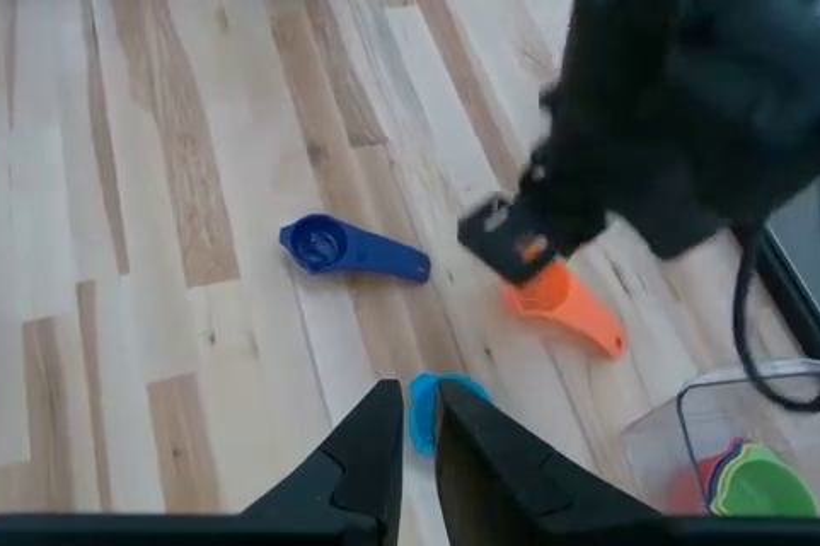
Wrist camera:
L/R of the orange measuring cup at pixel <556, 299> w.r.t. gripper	right
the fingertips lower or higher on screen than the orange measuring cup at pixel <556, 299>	lower
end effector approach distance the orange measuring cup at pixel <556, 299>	359 mm
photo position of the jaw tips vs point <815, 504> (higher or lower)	higher
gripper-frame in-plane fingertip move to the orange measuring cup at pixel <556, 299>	right 154 mm; down 104 mm
